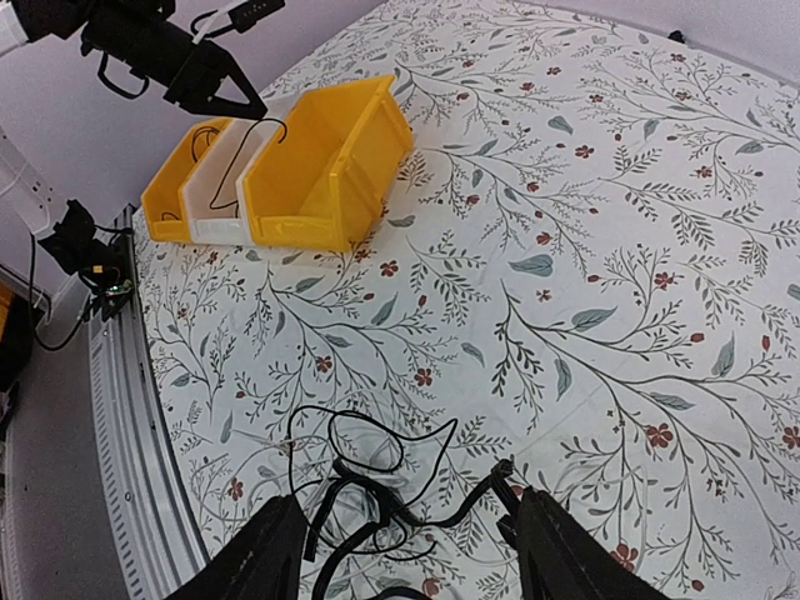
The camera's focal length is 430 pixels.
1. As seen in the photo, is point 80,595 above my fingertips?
no
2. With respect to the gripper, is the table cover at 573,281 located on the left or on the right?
right
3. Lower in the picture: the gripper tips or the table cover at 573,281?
the gripper tips
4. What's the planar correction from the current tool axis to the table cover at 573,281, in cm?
right by 12.0 cm / down by 2.4 cm
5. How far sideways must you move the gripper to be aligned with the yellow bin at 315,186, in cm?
left by 9.5 cm
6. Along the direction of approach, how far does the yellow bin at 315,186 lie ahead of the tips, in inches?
~15.9 in
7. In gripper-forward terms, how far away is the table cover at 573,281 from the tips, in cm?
~19.9 cm
